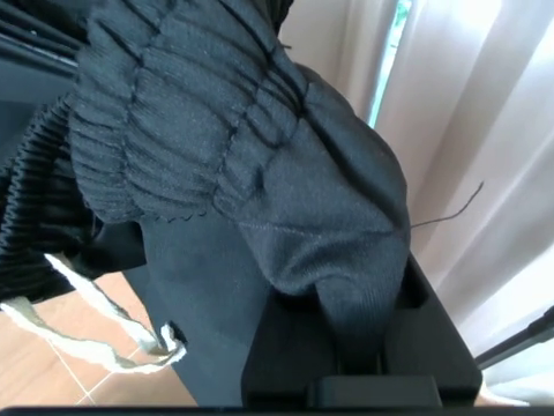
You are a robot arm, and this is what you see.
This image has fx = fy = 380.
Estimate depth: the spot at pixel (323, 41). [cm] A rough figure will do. 74 cm.
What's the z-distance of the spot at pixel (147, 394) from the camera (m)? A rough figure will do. 1.15 m.
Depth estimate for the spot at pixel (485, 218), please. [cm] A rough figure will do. 76 cm.
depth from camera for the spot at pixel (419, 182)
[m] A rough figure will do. 0.81 m.
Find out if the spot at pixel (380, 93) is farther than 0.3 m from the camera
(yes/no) Yes.
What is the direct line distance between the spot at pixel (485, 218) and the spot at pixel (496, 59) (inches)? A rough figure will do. 14 in.
